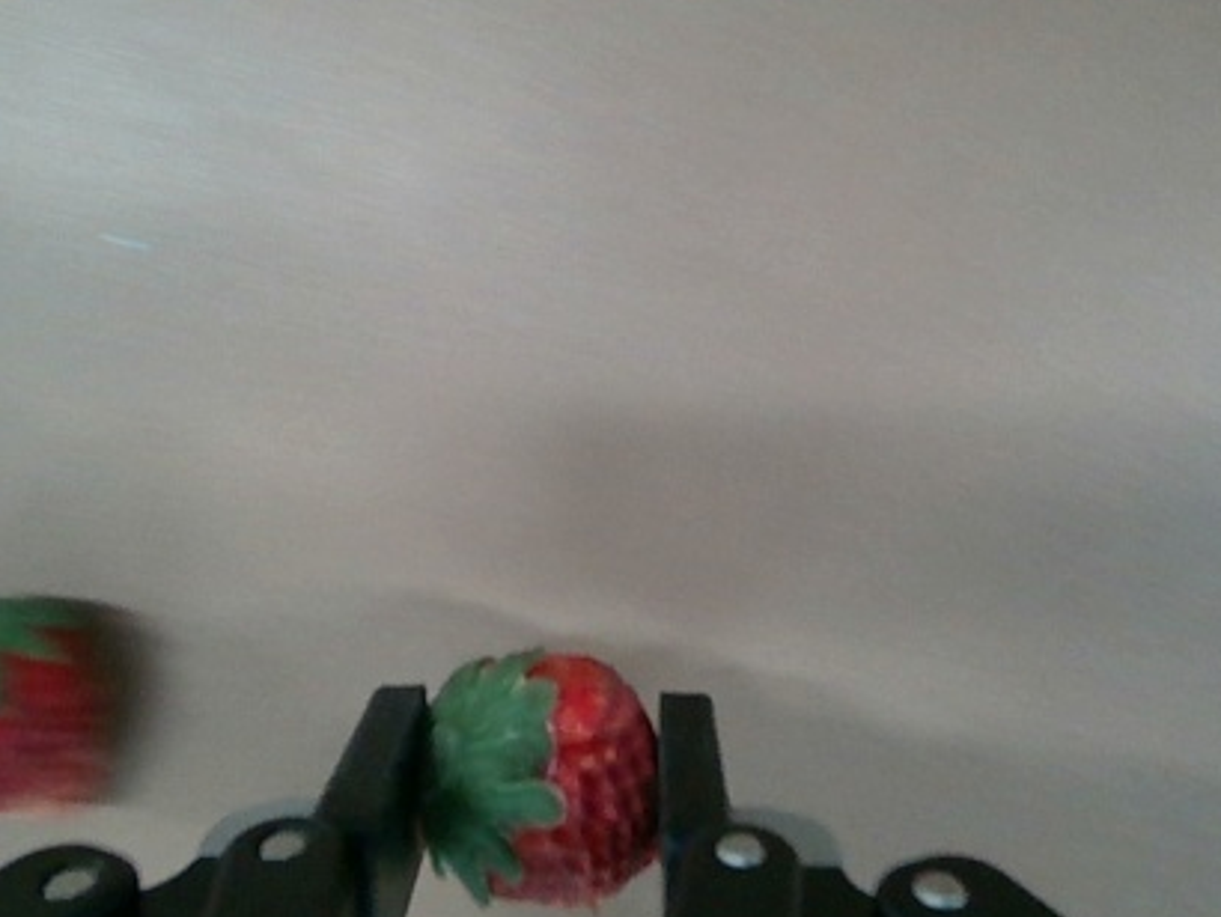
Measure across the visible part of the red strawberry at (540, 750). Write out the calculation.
Real size: about 2.9 cm
Edge pixels: (540, 653), (540, 900)
Apparent size = 900 - 653 = 247 px
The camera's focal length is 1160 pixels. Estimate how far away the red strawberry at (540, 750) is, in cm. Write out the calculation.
Depth = focal length * real size / apparent size = 1160 * 2.9 / 247 = 13.6 cm
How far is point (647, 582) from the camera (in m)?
0.183
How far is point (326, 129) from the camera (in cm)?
18.2
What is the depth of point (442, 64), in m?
0.181
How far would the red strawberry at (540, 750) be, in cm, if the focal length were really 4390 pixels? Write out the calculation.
Depth = focal length * real size / apparent size = 4390 * 2.9 / 247 = 51.5 cm
